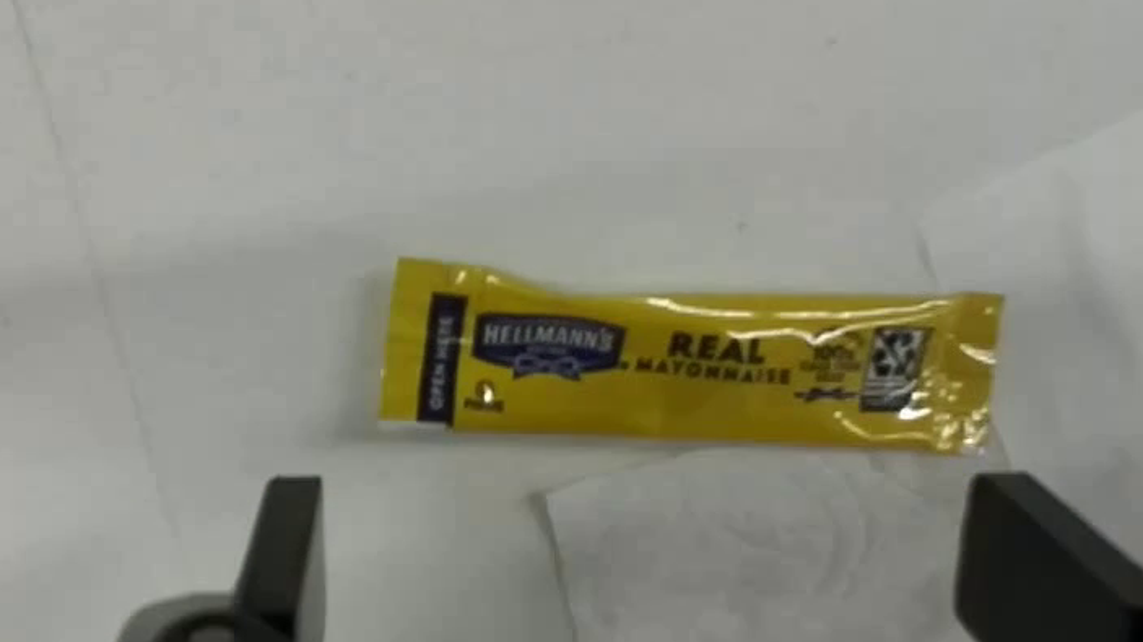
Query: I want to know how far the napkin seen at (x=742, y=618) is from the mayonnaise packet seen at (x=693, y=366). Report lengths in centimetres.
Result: I get 6.0 cm.
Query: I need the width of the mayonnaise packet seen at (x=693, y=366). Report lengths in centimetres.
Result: Around 2.6 cm, I'd say.
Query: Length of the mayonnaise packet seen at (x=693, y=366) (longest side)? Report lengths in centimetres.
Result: Estimated 10.9 cm.
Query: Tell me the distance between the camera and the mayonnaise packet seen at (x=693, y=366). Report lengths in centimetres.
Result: Maybe 20.4 cm.
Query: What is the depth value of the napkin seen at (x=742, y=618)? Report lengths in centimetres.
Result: 23.4 cm, roughly.
